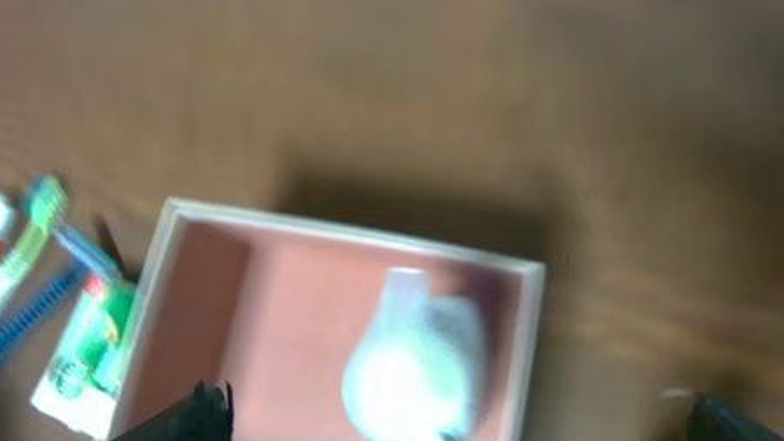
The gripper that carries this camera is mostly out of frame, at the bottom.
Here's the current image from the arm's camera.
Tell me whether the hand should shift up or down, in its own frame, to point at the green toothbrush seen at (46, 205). Shift down.
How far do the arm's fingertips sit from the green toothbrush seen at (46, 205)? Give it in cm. Estimated at 42.6 cm.
